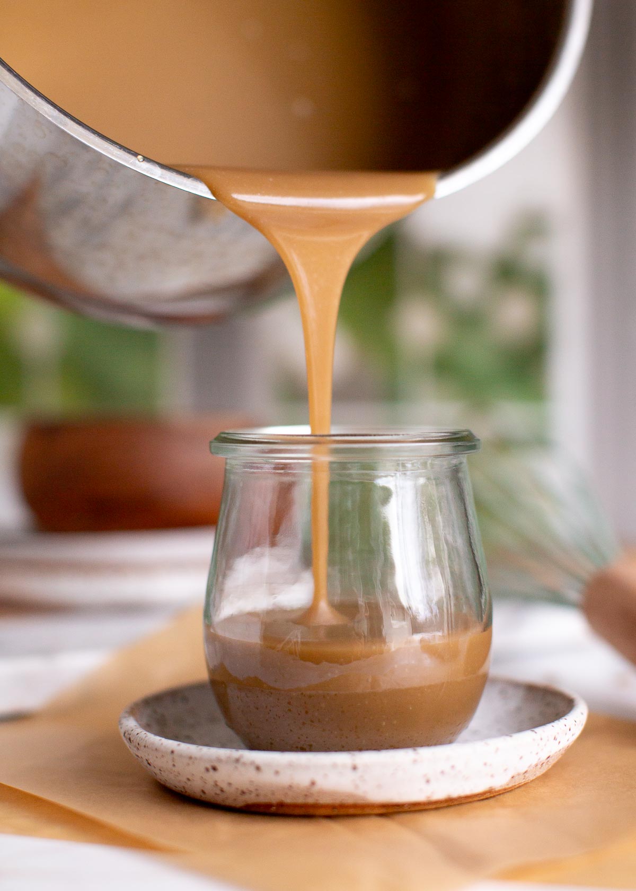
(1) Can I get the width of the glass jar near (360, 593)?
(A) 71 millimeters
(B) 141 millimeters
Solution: (A) 71 millimeters
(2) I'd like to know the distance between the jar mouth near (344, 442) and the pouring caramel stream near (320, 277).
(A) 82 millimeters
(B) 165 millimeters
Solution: (A) 82 millimeters
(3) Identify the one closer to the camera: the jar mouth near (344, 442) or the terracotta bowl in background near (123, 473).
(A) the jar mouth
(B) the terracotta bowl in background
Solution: (A) the jar mouth
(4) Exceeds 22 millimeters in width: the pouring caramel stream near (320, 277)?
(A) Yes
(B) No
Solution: (A) Yes
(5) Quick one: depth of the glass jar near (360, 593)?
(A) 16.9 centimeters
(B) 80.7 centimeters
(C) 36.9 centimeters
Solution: (C) 36.9 centimeters
